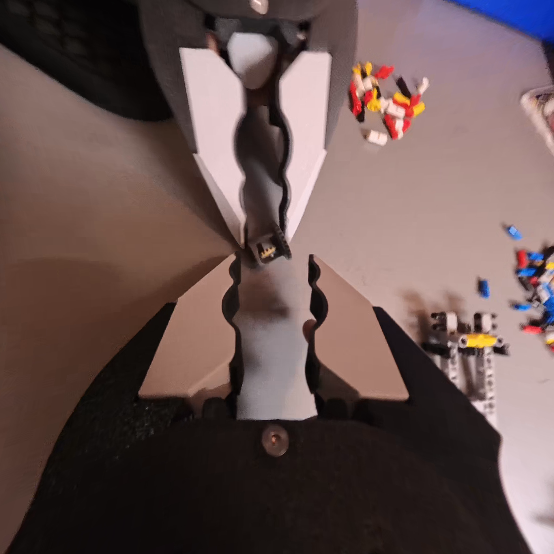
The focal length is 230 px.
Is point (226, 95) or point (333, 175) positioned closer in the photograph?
point (226, 95)

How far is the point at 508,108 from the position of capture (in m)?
0.266

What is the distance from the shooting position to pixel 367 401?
6.2 cm

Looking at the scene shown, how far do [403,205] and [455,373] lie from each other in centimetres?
14.1

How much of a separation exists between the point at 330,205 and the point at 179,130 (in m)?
0.131

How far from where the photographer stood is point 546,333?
201mm

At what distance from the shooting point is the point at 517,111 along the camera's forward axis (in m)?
0.267

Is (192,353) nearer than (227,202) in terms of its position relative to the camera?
Yes

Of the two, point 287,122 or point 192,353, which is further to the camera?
point 287,122

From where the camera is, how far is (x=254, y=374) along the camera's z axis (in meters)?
0.153

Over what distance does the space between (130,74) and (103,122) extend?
0.038 metres

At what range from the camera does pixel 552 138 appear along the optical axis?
10.55 inches

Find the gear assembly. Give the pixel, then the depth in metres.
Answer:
(271,247), 0.157 metres

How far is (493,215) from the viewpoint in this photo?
8.93 inches

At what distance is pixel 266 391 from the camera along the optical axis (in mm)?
152

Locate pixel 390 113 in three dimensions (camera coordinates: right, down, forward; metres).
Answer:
(0.109, -0.156, 0.222)

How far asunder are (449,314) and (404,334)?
12.2 cm

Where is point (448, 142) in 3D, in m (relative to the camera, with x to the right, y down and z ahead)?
(0.173, -0.136, 0.235)
